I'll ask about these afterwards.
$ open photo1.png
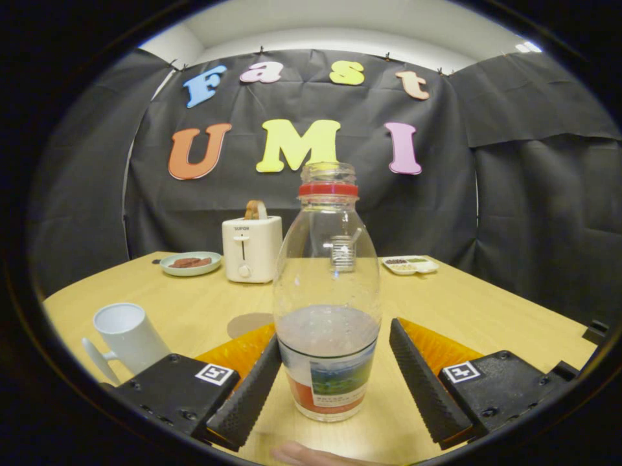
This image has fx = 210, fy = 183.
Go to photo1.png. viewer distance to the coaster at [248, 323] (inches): 11.7
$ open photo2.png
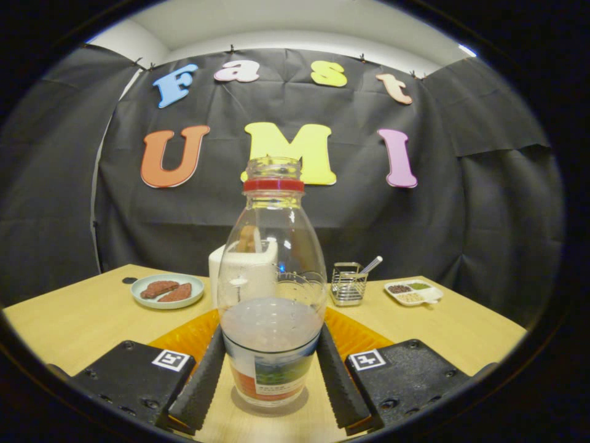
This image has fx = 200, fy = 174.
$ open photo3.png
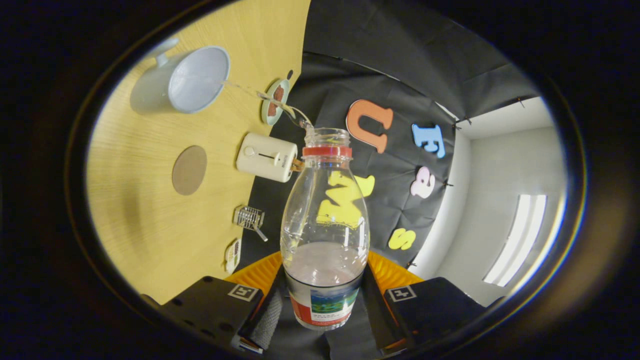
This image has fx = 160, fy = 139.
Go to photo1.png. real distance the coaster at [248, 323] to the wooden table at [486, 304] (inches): 17.1
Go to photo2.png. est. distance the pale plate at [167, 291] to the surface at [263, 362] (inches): 18.1
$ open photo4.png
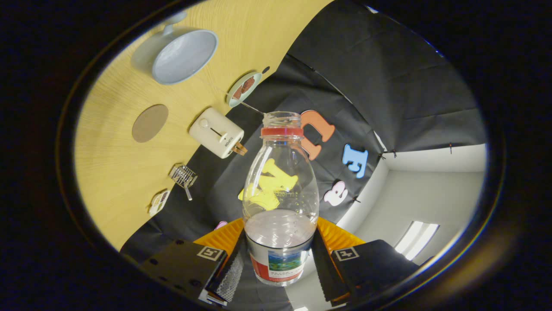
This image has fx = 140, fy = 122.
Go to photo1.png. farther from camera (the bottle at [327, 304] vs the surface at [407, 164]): surface at [407, 164]
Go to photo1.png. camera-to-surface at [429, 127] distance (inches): 31.2
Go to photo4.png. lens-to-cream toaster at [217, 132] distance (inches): 16.1
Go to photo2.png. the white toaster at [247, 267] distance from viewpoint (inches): 3.4
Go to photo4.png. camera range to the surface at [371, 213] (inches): 62.3
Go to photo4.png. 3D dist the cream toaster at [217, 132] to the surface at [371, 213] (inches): 84.5
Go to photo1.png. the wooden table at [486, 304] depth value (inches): 11.0
